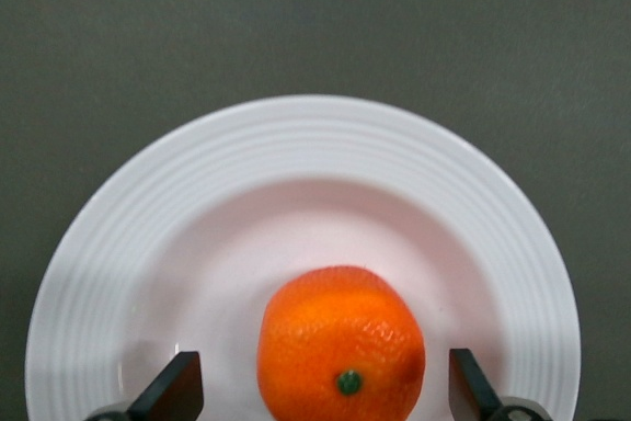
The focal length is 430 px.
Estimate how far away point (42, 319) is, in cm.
15.8
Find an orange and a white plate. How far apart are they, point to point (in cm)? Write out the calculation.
Orange: at (342, 355), depth ≈ 14.0 cm
White plate: at (266, 191), depth ≈ 17.2 cm
Offset in the image plane ≈ 6.4 cm
Depth offset = 17.2 − 14.0 = 3.2 cm
Total distance = √(offset in the image plane² + depth offset²) = √(6.4² + 3.2²) = 7.2 cm
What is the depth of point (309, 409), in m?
0.14
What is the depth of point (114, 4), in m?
0.18
